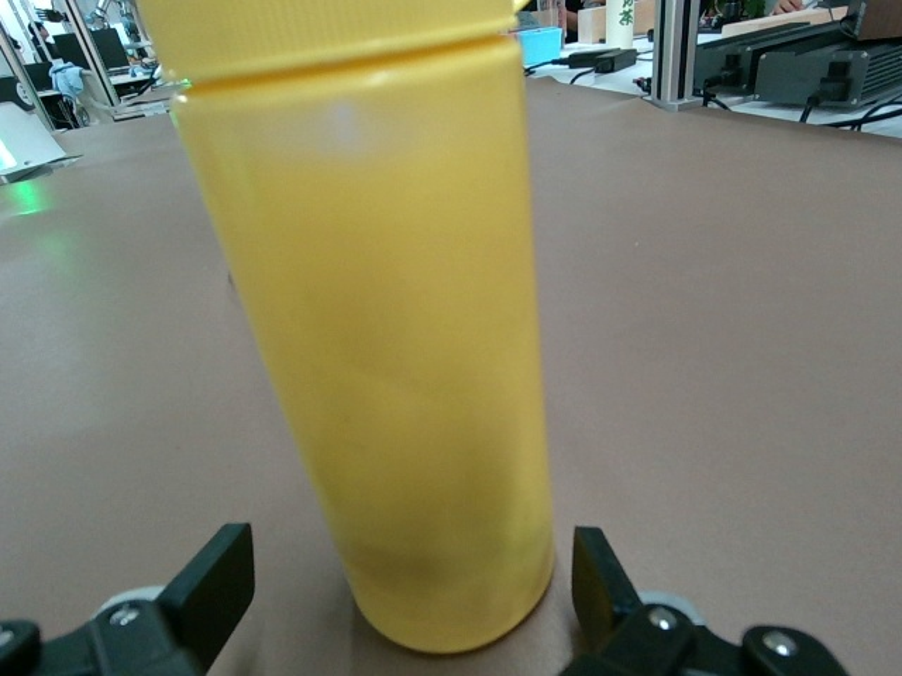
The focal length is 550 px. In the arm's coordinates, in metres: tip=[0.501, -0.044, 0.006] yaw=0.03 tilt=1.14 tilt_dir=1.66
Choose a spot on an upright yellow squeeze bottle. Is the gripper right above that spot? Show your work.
Upright yellow squeeze bottle: at (381, 352)
Where the gripper would land: (425, 562)
Gap right in the picture ≈ 0.009 m, ignoring height (the point only appears left of the landing spot because of the viewpoint)
Gap up in the picture ≈ -0.026 m, ignoring height (the point only appears above the landing spot because of the viewpoint)
Picture right, in the arm's axes = (cos(yaw), sin(yaw)) = (cos(0.03), sin(0.03)) = (1.000, 0.030)
Picture up, in the arm's axes = (-sin(yaw), cos(yaw)) = (-0.030, 1.000)
Move = gap right × picture right + gap up × picture up = 0.009 × (1.000, 0.030) + (-0.026) × (-0.030, 1.000) = (0.010, -0.026) m
New position = tip + move = (0.501, -0.044) + (0.010, -0.026) = (0.511, -0.070) m
Distance to move = √(0.010² + (-0.026)²) = 0.028 m
Lined up (within 0.02 m)? 0.028 ≥ 0.02, so no
